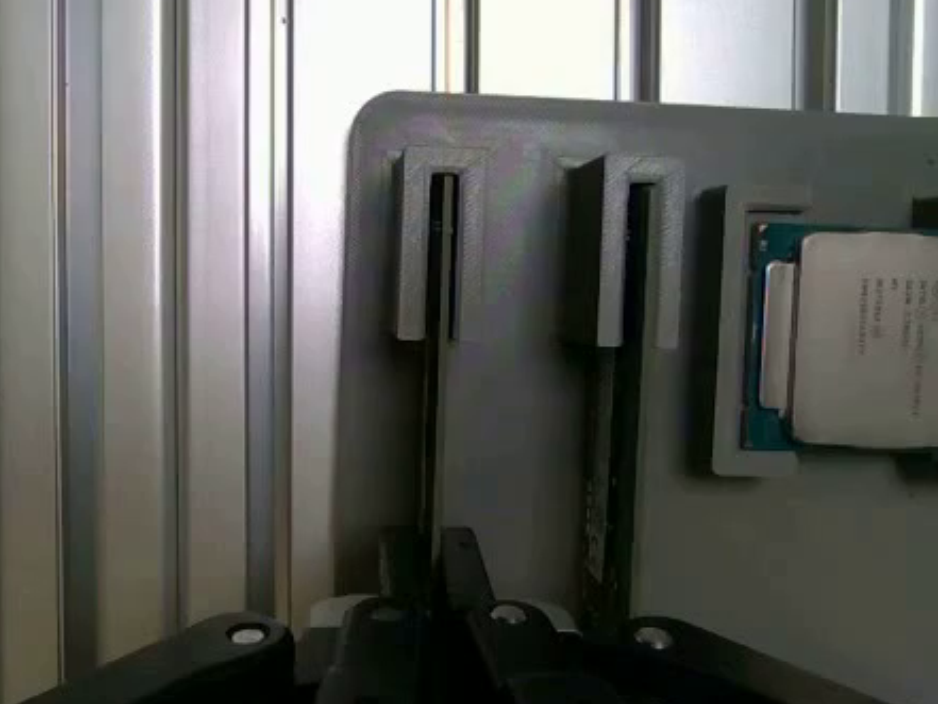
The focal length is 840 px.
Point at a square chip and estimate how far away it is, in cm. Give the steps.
Position in the image: (875, 356)
Edge pixels: (871, 449), (881, 230)
Apparent size = √((881 − 871)² + (449 − 230)²) = 219 px
True size ≈ 4.3 cm
Depth = focal length × true size / apparent size = 840 × 4.3 / 219 = 16.5 cm
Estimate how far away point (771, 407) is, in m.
0.162
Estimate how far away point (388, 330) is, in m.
0.173
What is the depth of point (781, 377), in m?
0.161
